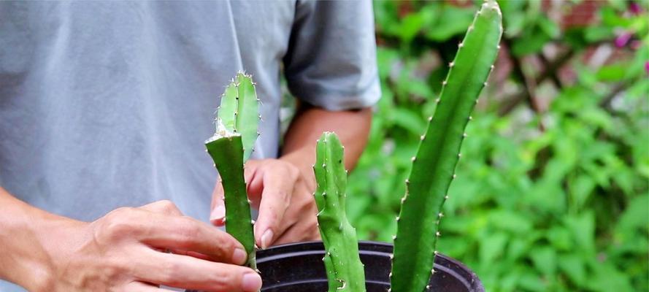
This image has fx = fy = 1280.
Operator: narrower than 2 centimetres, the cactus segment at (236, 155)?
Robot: nope
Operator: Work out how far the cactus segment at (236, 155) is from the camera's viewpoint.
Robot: approx. 102.2 centimetres
